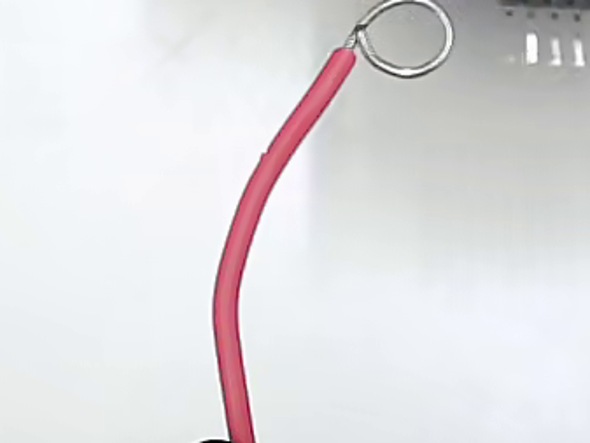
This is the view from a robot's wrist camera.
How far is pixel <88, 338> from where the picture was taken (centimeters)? 30.3 centimeters
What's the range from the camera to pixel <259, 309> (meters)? 0.305 meters
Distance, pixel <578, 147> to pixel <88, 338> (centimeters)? 13.9 centimeters
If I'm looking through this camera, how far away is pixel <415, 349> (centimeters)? 29.8 centimeters
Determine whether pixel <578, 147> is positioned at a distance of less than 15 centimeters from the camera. No
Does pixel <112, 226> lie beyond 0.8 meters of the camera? No
